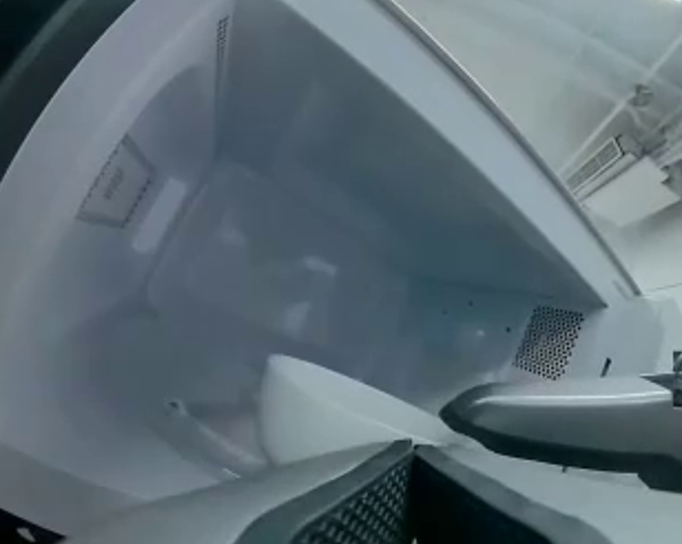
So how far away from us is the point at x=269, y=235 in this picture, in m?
Estimated at 0.372m.

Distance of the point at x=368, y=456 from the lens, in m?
Looks like 0.093m.

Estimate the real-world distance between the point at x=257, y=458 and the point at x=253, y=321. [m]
Around 0.227m, point to point.

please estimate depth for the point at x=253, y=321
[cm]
The depth is 37.7cm.

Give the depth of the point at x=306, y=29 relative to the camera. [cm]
11.0cm or so.

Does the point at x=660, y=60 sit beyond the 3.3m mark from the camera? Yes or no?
no

